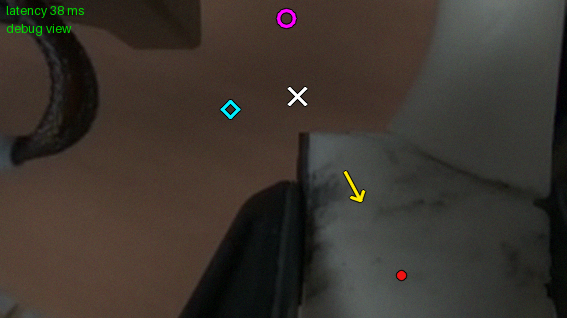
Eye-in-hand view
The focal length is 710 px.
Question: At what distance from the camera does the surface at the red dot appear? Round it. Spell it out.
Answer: twelve centimetres

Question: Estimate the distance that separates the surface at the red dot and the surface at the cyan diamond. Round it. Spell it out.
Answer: fifty-three centimetres

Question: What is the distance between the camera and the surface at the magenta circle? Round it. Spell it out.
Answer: seventy-two centimetres

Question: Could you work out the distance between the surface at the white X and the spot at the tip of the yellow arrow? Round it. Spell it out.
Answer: fifty-one centimetres

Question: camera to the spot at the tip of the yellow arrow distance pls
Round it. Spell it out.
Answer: thirteen centimetres

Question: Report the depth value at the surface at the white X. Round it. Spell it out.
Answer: sixty-four centimetres

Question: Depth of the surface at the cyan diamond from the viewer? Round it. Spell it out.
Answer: sixty-four centimetres

